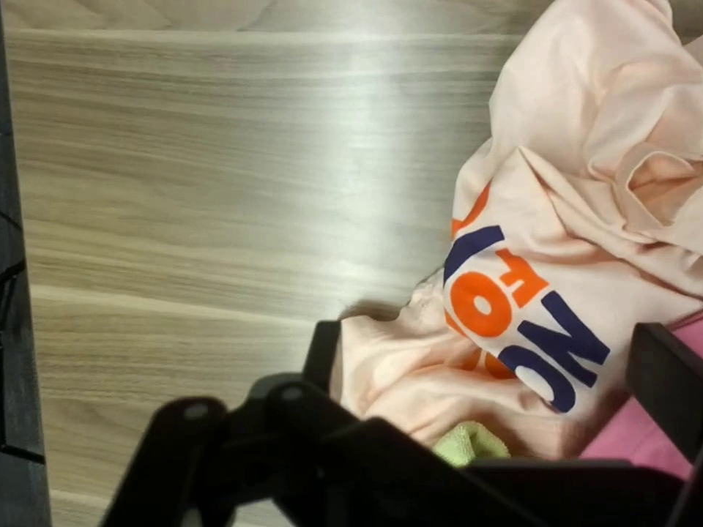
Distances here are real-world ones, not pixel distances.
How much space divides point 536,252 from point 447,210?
0.067 metres

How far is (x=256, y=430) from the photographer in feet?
0.368

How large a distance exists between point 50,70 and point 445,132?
0.256m

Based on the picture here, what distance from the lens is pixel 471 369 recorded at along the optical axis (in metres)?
0.314

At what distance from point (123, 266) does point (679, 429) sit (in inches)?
13.53

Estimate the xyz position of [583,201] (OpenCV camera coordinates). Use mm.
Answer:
(111, -30, 251)

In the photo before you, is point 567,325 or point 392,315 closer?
point 567,325

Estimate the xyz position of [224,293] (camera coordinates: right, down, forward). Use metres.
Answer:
(-0.083, 0.020, 0.361)

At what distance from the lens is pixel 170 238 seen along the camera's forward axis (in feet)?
1.188

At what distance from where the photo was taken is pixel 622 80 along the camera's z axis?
26.4 cm

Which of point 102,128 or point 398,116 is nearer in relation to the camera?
point 398,116

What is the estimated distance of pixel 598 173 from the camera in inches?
10.23

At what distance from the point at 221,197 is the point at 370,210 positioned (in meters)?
0.097

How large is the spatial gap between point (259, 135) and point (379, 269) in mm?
110

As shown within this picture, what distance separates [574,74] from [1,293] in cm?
133.1

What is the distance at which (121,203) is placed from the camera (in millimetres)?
366

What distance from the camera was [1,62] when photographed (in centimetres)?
122.0

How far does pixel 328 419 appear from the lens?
105 millimetres

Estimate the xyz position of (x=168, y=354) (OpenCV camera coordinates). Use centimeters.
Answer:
(-12.7, 6.3, 38.2)

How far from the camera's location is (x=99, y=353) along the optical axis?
1.299 feet

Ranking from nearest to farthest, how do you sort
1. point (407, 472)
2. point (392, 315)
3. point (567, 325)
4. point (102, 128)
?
1. point (407, 472)
2. point (567, 325)
3. point (392, 315)
4. point (102, 128)

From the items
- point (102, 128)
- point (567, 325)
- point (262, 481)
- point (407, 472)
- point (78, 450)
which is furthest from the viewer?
point (78, 450)

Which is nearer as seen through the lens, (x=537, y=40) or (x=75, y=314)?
(x=537, y=40)
